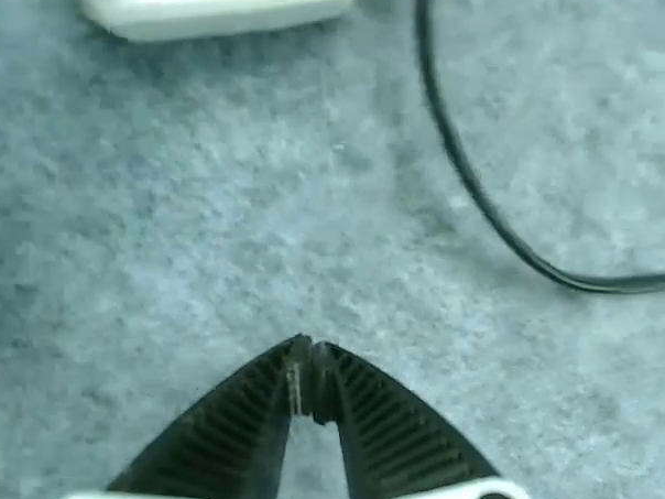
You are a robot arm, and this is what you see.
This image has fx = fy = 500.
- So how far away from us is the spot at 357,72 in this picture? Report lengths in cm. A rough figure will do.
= 11
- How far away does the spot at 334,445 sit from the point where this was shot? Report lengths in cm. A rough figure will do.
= 13
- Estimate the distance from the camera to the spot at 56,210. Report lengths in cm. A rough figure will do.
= 11
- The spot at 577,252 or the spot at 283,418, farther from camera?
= spot at 577,252
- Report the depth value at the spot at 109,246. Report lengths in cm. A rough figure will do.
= 11
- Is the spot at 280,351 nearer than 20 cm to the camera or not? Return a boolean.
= True
